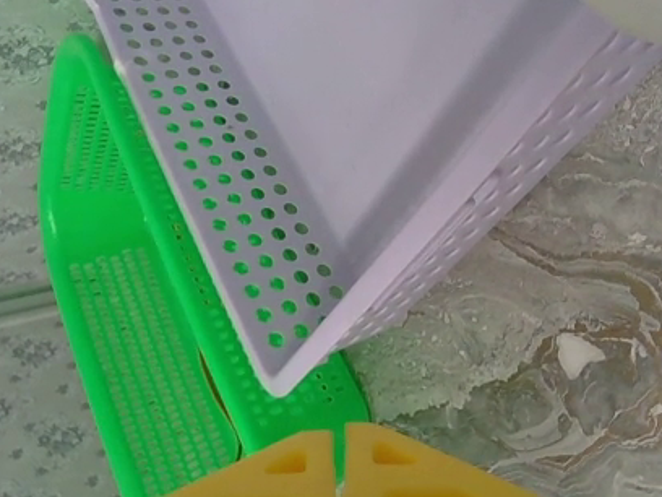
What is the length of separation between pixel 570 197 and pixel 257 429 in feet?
0.583

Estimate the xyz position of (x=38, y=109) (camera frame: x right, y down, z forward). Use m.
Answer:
(-0.272, -0.129, 0.581)

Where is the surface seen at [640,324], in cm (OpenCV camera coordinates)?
(11.5, 2.8, 23.6)

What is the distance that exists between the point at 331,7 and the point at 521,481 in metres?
0.259

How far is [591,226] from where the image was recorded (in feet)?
0.803

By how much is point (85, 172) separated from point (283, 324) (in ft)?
1.023

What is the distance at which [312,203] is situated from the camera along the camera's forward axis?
1.252 feet

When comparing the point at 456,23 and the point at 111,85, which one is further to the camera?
the point at 111,85

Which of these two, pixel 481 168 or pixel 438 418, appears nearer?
pixel 481 168

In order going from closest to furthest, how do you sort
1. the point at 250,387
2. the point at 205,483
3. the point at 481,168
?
the point at 205,483 → the point at 481,168 → the point at 250,387

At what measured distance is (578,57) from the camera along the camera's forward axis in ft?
0.484

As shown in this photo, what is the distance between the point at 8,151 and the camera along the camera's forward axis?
0.604 meters

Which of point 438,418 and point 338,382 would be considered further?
point 338,382

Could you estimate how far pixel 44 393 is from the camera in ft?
2.461

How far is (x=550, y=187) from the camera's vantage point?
25.6 centimetres

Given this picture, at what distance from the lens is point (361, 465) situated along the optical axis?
80mm

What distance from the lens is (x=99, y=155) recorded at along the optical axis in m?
0.538

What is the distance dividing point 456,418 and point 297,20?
0.785 feet

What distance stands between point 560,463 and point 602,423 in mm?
33

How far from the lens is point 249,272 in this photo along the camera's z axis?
340 mm

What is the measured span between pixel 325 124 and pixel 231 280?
4.16 inches

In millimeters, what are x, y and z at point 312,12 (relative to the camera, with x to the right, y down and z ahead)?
(-11, -134, 354)

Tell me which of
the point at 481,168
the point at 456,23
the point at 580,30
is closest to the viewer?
the point at 580,30
